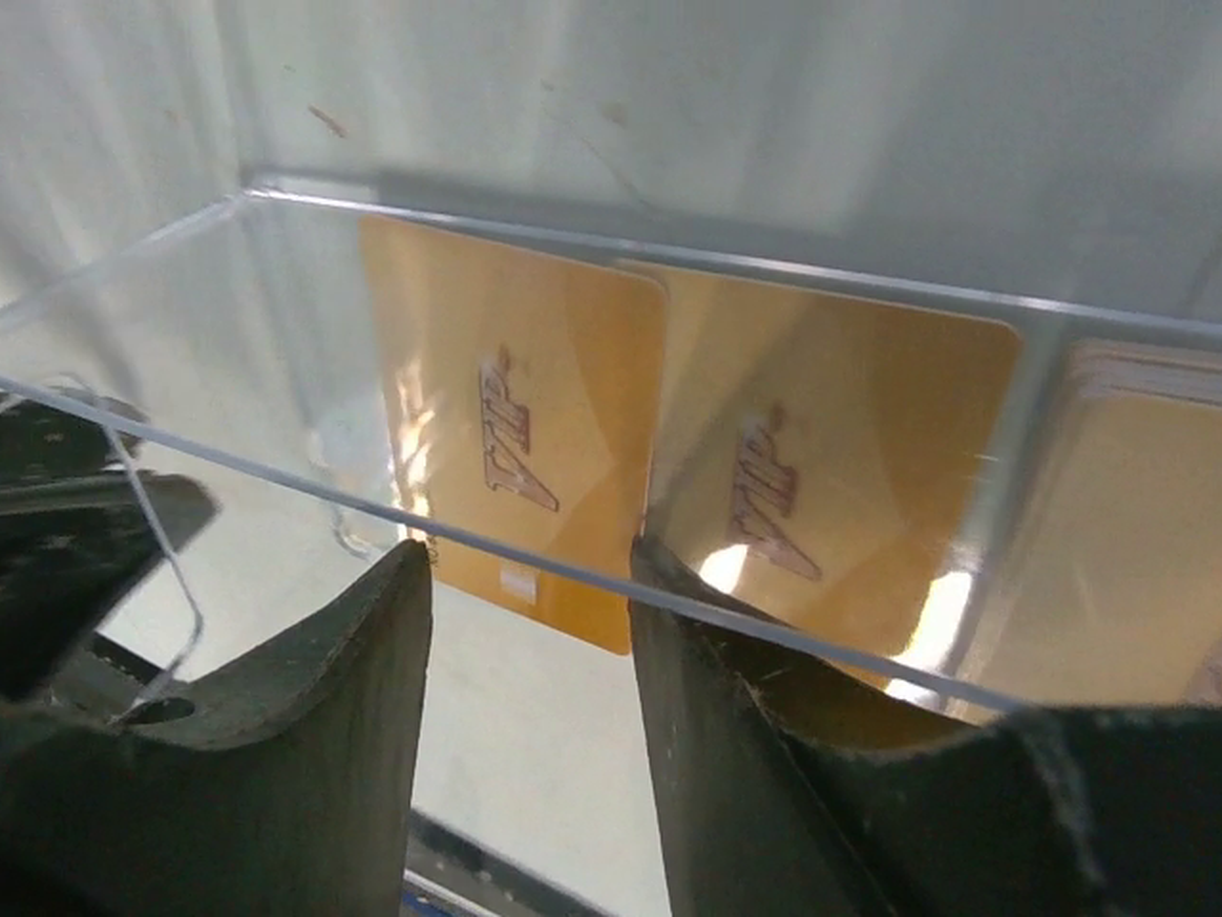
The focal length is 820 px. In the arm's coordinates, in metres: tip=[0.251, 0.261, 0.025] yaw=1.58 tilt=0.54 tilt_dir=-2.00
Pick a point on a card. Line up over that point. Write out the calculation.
Card: pixel (522, 333)
Going straight down, the gripper lands at: (547, 533)
Error right in the image ≈ -0.006 m
Error up in the image ≈ 0.040 m
Image right, in the arm's axes = (cos(yaw), sin(yaw)) = (cos(1.58), sin(1.58)) = (-0.009, 1.000)
Image up, in the arm's axes = (-sin(yaw), cos(yaw)) = (-1.000, -0.009)
Move = error right × image right + error up × image up = -0.006 × (-0.009, 1.000) + 0.040 × (-1.000, -0.009) = (-0.040, -0.006) m
New position = tip + move = (0.251, 0.261) + (-0.040, -0.006) = (0.211, 0.255) m
Distance to move = √((-0.040)² + (-0.006)²) = 0.040 m
Already lined up (within 0.02 m)? 0.040 ≥ 0.02, so no
